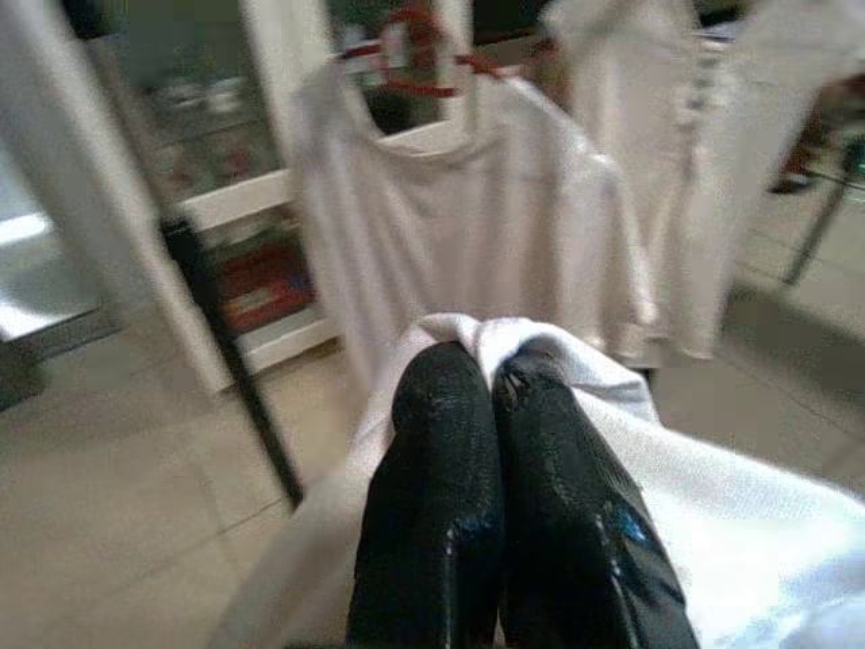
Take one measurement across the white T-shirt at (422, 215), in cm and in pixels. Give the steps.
Physical span ≈ 29.0 cm
Edges: (308, 229), (625, 192)
Span in pixels = √((625 − 308)² + (229 − 192)²) = 319 px
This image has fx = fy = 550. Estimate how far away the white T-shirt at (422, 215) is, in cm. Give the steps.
Distance from the camera = focal length × physical span ÷ span in pixels = 550 × 29.0 ÷ 319 = 50.0 cm
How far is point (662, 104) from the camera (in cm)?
63.3
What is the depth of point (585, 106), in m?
0.654
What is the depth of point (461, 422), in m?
0.068
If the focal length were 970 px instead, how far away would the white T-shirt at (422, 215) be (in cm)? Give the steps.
Distance from the camera = focal length × physical span ÷ span in pixels = 970 × 29.0 ÷ 319 = 88.2 cm
